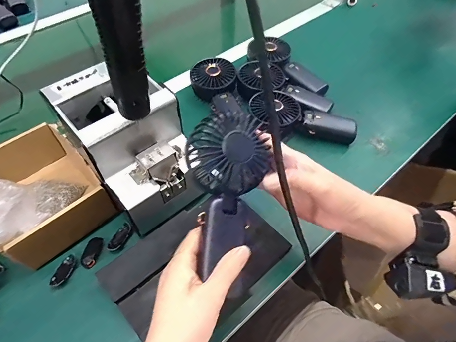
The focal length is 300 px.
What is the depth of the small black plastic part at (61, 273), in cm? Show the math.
Opposite edges: (75, 256), (52, 287)
Real size ≈ 5.0 cm
Size in pixels = √((75 − 52)² + (287 − 256)²) = 39 px
Distance = focal length × real size ÷ size in pixels = 300 × 5.0 ÷ 39 = 38.5 cm
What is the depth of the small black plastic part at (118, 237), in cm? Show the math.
Opposite edges: (129, 224), (110, 251)
Real size ≈ 4.6 cm
Size in pixels = √((129 − 110)² + (251 − 224)²) = 33 px
Distance = focal length × real size ÷ size in pixels = 300 × 4.6 ÷ 33 = 41.8 cm
